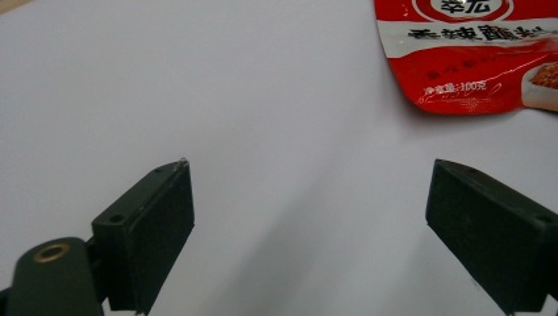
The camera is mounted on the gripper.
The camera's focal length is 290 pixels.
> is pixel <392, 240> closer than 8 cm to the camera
no
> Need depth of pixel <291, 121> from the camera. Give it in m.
0.20 m from the camera.
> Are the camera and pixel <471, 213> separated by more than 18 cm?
no
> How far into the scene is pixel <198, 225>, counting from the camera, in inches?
I'd estimate 6 in.
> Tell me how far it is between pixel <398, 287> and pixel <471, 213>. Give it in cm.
Approximately 8 cm.
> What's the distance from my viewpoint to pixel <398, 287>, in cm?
Around 14 cm.
